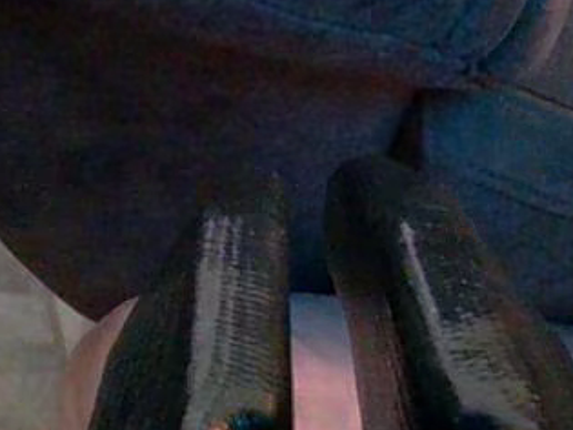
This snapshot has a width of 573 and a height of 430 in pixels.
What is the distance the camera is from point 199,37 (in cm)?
19.7

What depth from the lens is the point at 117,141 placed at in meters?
0.307

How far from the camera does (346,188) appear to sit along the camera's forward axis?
0.305ft

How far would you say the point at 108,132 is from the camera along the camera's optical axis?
0.302 meters

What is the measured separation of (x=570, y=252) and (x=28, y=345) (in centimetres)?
46.0

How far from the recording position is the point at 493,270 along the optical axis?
7.2cm

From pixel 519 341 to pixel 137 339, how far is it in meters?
0.034

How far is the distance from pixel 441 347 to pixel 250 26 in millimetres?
139

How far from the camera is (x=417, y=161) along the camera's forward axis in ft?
1.005

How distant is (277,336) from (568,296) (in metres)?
0.329

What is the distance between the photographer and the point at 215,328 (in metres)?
0.064

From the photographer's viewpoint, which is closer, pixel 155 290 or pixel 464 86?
pixel 155 290

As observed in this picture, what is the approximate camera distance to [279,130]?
29.9 cm

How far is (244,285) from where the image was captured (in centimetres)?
6.8

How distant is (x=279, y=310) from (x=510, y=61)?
173mm

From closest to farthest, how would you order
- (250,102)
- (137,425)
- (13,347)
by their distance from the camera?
(137,425) < (250,102) < (13,347)

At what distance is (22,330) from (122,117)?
39.5 cm

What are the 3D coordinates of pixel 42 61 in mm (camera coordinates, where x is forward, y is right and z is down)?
(266, -91, -57)

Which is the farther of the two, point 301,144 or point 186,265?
point 301,144

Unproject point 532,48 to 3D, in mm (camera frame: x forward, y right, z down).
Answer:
(218, 73, -50)

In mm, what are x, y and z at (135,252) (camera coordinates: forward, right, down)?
(394, -81, 19)

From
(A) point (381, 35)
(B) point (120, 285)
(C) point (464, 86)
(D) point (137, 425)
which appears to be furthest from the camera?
(B) point (120, 285)

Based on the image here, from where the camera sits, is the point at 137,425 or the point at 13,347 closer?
the point at 137,425
